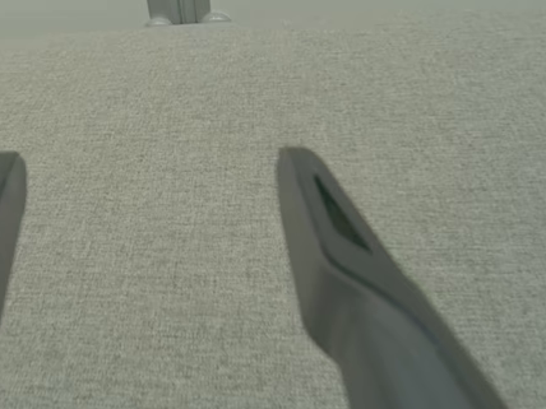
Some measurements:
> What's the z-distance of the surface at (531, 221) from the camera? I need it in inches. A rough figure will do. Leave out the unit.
10
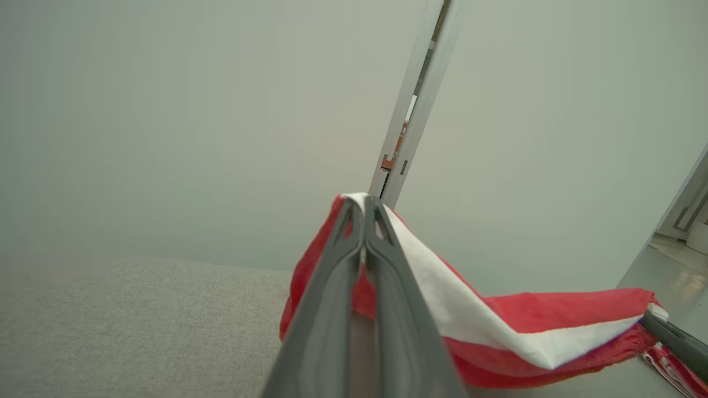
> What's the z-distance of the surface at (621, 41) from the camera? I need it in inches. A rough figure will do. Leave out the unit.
24
